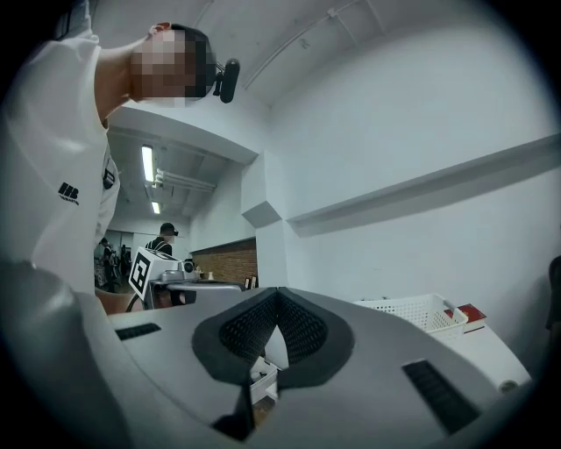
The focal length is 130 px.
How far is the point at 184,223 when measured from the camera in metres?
4.405

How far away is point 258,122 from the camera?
1.309m

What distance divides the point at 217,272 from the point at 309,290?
2.185m

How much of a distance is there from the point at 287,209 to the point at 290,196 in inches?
4.22

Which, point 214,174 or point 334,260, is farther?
point 214,174

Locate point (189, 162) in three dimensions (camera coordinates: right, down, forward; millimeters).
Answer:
(-1915, -1253, 2344)

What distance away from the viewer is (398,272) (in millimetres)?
598

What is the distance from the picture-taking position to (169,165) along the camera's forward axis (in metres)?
2.243

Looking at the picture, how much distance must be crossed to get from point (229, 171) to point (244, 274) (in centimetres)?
184.8

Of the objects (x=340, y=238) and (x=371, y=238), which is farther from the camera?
(x=340, y=238)

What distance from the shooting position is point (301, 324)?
0.070 metres

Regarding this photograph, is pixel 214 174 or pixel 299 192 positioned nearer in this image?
pixel 299 192

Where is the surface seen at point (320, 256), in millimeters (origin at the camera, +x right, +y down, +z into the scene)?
(315, 273, 998)

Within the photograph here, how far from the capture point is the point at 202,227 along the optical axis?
124.35 inches

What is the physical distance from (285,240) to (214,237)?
194.7cm

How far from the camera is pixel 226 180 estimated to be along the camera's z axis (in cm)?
236.4

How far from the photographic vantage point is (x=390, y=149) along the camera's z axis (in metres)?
0.573
